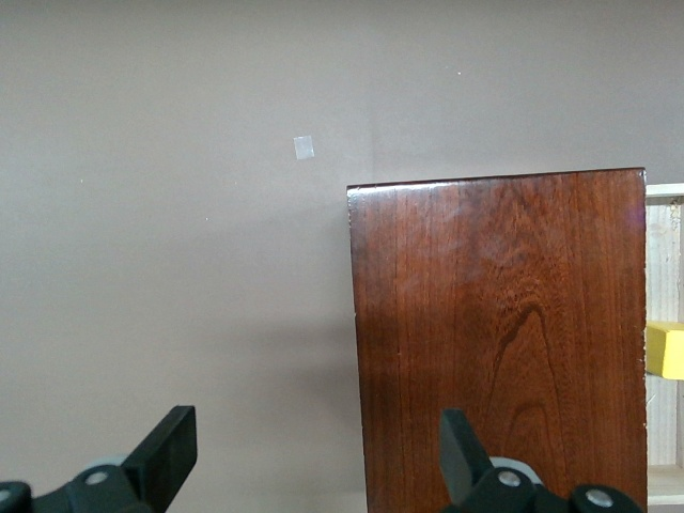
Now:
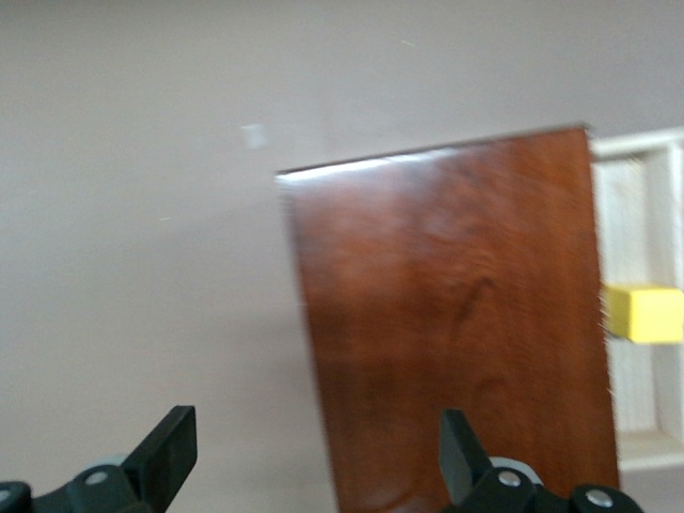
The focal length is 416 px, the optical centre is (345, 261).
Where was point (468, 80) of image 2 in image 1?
[513, 113]
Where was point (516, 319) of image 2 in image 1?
[559, 346]
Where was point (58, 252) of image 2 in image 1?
[98, 242]
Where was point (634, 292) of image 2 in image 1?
[669, 331]
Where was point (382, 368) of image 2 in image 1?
[426, 383]
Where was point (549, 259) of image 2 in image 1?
[596, 291]
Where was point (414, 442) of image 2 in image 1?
hidden
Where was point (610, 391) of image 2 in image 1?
[644, 424]
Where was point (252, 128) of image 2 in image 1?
[301, 140]
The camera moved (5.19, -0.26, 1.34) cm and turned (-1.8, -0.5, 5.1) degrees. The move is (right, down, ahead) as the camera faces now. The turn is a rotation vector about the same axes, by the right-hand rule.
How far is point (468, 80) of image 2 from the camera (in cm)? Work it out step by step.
Same point in image 1: (513, 113)
Lens distortion: small
Corrected for the turn = (513, 113) rotated by (1.8, 0.5, -5.1) degrees = (505, 83)
Disparity in x = 505 - 468 = 37 px
Pixels from centre = 505 - 345 = 160 px
Depth = (focal length × move right - pixels from centre × move ahead) / disparity = (416 × 5.19 - 160 × 1.34) / 37 = (2159.04 - 214.4) / 37 = 1944.64 / 37 = 52.6 cm
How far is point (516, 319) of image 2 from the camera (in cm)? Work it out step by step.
Same point in image 1: (559, 346)
Lens distortion: small
Corrected for the turn = (559, 346) rotated by (1.8, 0.5, -5.1) degrees = (569, 313)
Disparity in x = 569 - 516 = 53 px
Pixels from centre = 569 - 345 = 224 px
Depth = (focal length × move right - pixels from centre × move ahead) / disparity = (416 × 5.19 - 224 × 1.34) / 53 = (2159.04 - 300.16) / 53 = 1858.88 / 53 = 35.1 cm
